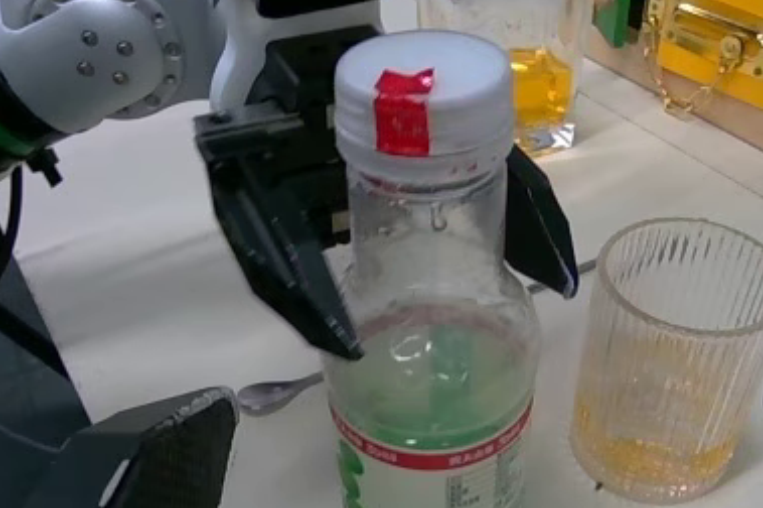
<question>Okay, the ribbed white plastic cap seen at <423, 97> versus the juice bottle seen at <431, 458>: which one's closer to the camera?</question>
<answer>The ribbed white plastic cap.</answer>
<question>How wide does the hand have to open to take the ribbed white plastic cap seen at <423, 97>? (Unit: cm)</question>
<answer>3.7cm.</answer>
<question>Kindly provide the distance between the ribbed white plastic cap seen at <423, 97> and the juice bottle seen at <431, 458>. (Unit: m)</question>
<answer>0.098m.</answer>
